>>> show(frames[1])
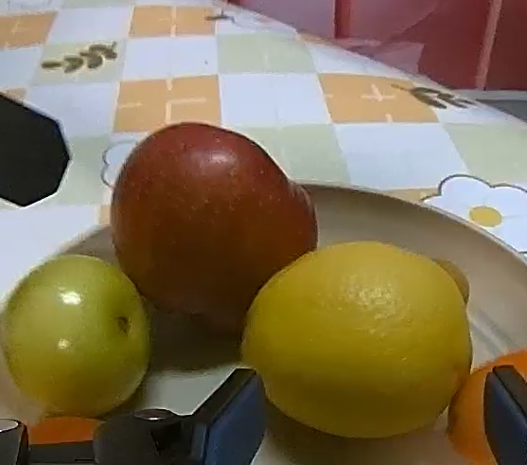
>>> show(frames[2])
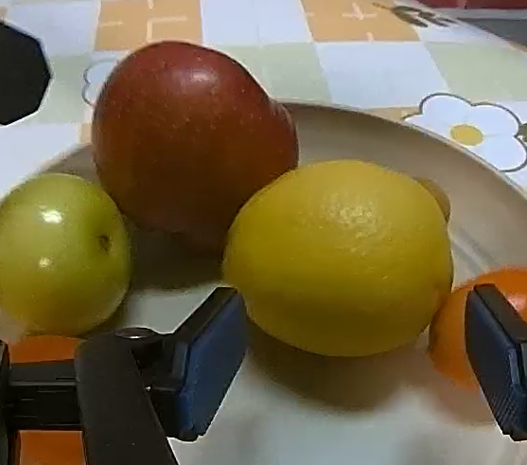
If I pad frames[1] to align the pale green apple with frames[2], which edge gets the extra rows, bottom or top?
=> bottom
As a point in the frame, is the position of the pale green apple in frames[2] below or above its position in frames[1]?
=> above
